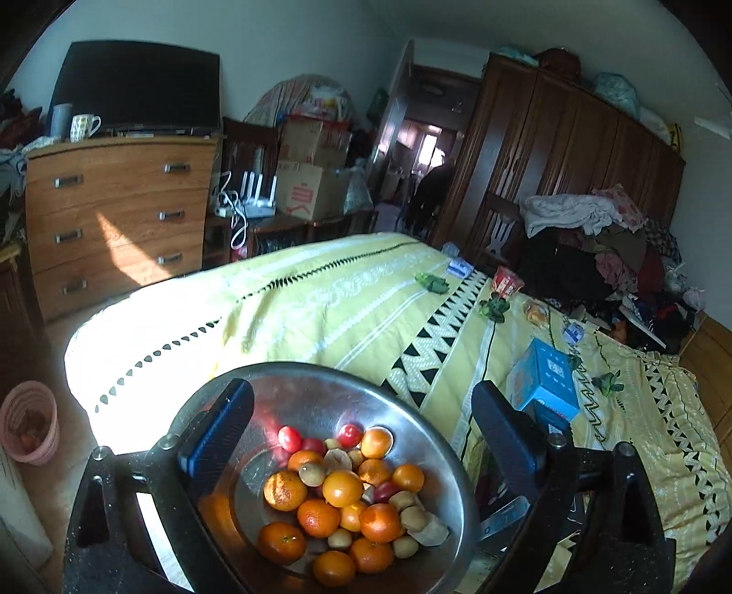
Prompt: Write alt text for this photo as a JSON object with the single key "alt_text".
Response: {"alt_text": "An open black gripper above a metal bowl of small orange fruits and nuts, with a yellow patterned bed in a cluttered bedroom behind it."}

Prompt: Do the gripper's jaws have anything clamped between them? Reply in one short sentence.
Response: No, the jaws are wide open and nothing is clamped between them.

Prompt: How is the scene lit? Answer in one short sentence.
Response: Bright sunlight falls on parts of the room while other areas stay in shadow.

Prompt: The big bed at (348, 311) is it farther from camera than the round metal bowl at (320, 379)? Answer in JSON.
Response: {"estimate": true}

